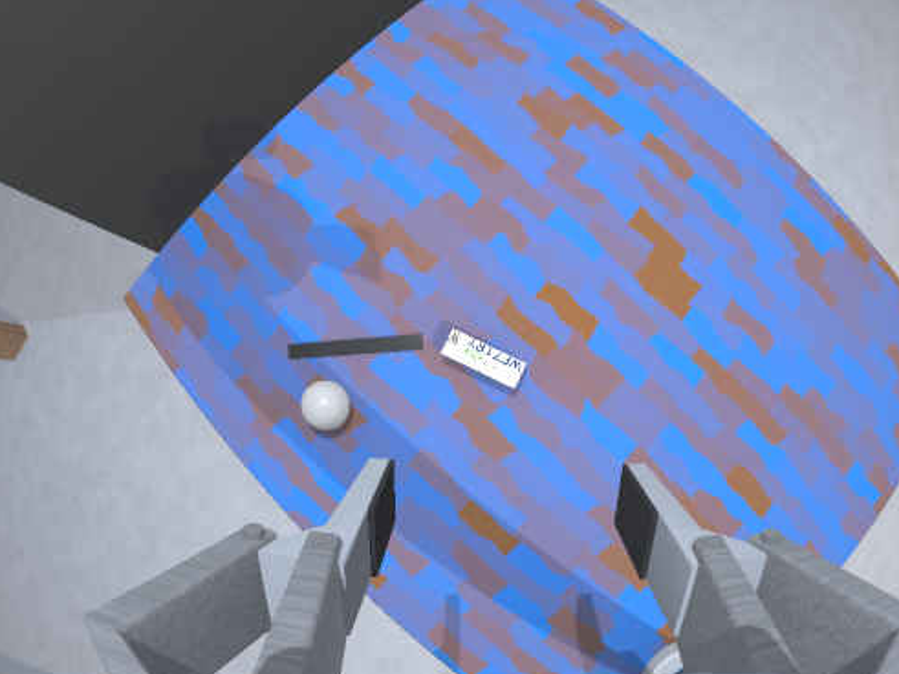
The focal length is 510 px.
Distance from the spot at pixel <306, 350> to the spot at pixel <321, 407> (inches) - 3 inches
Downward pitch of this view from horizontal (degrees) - 81 degrees
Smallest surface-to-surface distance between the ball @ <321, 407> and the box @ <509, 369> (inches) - 3 inches
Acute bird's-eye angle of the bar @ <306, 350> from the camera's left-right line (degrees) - 4 degrees
